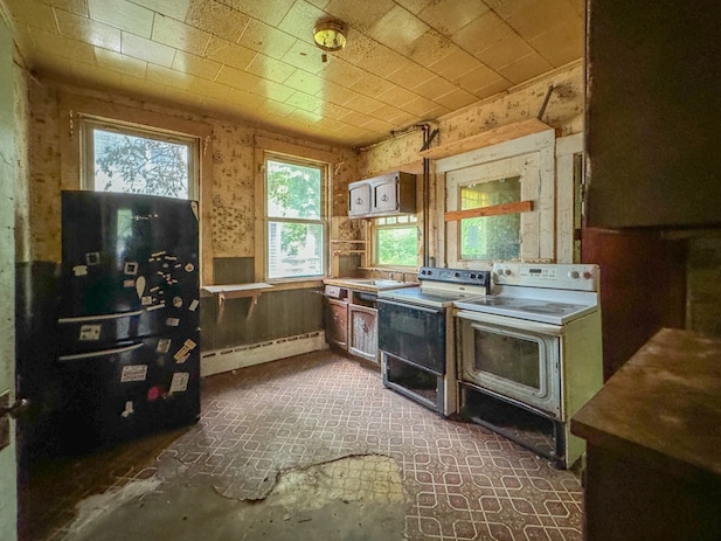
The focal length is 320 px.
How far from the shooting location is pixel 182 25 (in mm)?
2010

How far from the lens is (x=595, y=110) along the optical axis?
534mm

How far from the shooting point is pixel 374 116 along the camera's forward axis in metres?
3.47

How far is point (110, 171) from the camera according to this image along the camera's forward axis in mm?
2929

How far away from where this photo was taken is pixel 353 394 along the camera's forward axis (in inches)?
118

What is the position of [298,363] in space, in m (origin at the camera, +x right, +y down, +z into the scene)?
(-0.73, 1.10, 3.81)

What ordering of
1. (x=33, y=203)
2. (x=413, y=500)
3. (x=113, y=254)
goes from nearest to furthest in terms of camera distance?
(x=413, y=500) → (x=113, y=254) → (x=33, y=203)

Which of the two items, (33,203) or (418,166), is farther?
(418,166)

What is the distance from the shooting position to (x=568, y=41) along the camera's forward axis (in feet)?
7.36

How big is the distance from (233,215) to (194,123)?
3.25 ft

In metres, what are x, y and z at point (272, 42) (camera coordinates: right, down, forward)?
(-0.60, -1.57, 2.21)

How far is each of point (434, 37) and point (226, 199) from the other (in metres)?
2.51

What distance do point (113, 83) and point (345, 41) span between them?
2095 millimetres

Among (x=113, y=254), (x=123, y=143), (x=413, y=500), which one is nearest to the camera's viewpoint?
(x=413, y=500)

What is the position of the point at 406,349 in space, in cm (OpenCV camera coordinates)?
(39, 69, 282)

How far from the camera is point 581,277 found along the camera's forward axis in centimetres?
229

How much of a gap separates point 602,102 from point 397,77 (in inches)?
99.6

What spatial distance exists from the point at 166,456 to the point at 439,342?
2.03 m

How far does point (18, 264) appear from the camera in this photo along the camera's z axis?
2177 millimetres

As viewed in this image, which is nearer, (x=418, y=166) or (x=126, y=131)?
(x=126, y=131)

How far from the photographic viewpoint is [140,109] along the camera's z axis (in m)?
3.01

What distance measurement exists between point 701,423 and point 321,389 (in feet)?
9.27
